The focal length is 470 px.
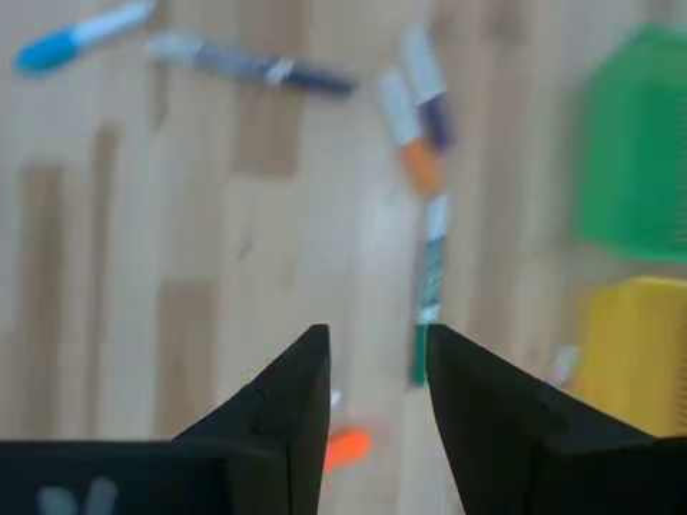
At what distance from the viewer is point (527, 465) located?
2.43 inches

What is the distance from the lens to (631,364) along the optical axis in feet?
1.24

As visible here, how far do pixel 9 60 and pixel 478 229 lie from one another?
33.5cm

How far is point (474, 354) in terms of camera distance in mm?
88

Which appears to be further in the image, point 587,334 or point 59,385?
point 587,334

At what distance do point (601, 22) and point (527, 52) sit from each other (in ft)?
0.23

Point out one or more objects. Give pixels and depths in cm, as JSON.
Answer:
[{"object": "green marker", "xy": [430, 286], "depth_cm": 33.5}]

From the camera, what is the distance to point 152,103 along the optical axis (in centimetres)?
30.3

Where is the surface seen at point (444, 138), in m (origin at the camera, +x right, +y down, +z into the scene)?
(0.072, -0.085, 0.333)

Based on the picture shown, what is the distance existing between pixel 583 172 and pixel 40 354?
1.348 feet

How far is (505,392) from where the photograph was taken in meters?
0.07

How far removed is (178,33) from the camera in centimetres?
30.4

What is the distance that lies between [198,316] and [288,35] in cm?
20.3

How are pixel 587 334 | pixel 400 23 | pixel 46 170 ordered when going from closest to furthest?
pixel 46 170, pixel 400 23, pixel 587 334

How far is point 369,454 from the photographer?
339 mm

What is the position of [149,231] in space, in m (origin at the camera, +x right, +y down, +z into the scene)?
(-0.129, -0.018, 0.305)

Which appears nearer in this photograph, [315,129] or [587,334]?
[315,129]

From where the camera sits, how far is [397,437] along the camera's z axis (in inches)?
13.50
